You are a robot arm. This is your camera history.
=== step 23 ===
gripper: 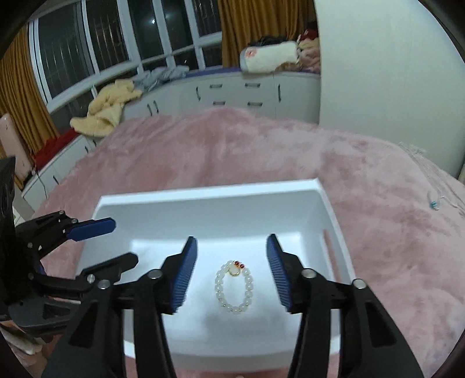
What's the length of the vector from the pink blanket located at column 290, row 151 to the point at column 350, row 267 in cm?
30.8 cm

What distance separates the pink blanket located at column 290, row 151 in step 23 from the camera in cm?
38.7 cm

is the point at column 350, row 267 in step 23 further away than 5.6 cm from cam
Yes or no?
yes

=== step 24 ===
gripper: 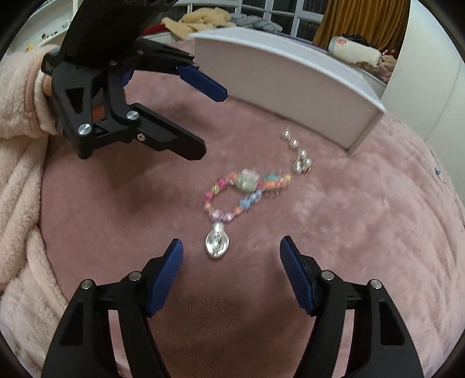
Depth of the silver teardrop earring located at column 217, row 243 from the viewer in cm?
13.9 cm

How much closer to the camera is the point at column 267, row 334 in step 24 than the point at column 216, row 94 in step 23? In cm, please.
133.2 cm

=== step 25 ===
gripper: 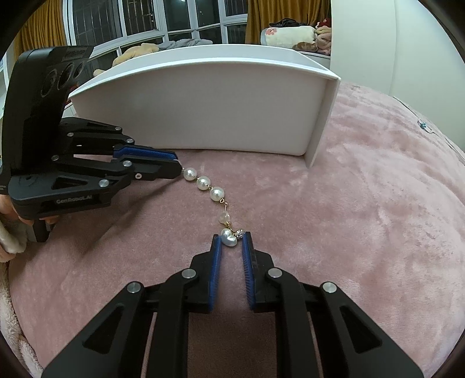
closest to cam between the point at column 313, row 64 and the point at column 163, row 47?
the point at column 313, row 64

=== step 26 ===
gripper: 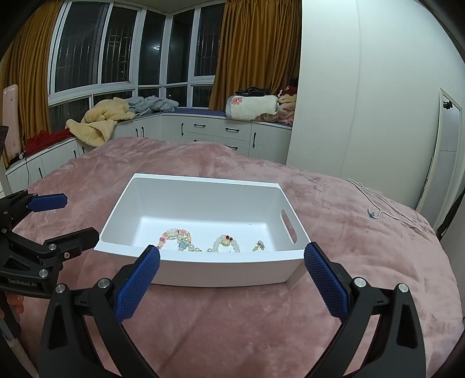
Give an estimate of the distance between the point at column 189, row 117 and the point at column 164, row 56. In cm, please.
146.6 cm

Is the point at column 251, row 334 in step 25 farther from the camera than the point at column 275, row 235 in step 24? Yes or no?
no

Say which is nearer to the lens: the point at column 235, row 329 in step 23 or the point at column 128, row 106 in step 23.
the point at column 235, row 329 in step 23

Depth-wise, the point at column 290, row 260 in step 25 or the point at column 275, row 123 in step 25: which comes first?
the point at column 290, row 260 in step 25

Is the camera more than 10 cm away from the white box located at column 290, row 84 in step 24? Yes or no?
yes

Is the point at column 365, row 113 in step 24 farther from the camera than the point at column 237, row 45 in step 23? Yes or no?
no

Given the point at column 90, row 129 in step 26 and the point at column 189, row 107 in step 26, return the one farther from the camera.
the point at column 189, row 107 in step 26

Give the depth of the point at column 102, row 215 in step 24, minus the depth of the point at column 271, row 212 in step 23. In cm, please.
-7.5 cm

